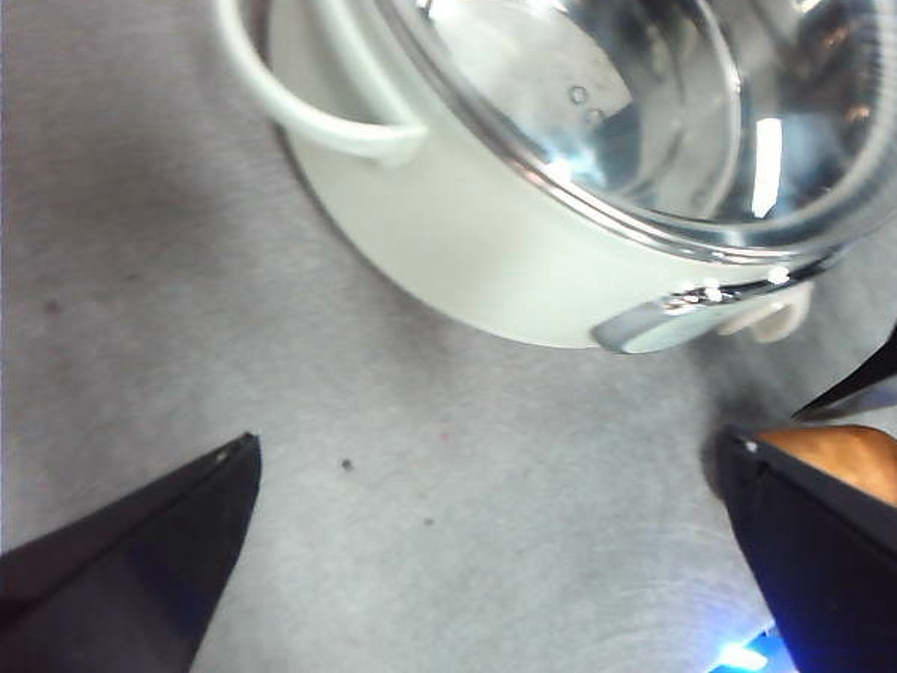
Are the gripper fingertips closer than 50 cm to the lid? Reply YES or NO.
=> YES
With respect to the gripper, is the pot handle at <390, 145> located on the left or on the right? Tell me briefly.
=> Left, I think.
find the forward offset of the pot handle at <390, 145> from the fingertips along the approach axis
Tell me briefly.
=> About 8.0 cm.
The pot handle at <390, 145>: does the gripper go up or down in its camera picture to point straight at it? Tell me briefly.
=> Up, as the camera sees it.
